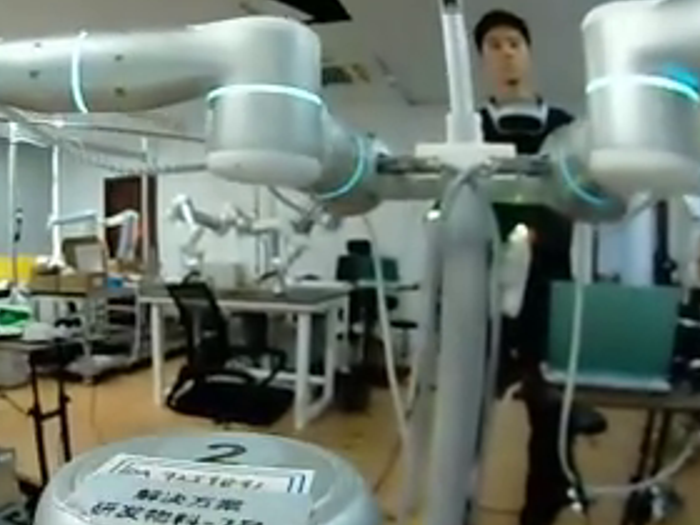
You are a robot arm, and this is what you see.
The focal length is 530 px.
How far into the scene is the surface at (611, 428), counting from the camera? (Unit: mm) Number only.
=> 2395
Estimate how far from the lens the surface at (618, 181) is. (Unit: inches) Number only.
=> 18.1
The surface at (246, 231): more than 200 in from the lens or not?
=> No.
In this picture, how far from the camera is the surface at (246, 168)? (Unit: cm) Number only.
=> 53.1
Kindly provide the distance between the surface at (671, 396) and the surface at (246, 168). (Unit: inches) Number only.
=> 45.9
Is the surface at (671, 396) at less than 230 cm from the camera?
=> Yes.
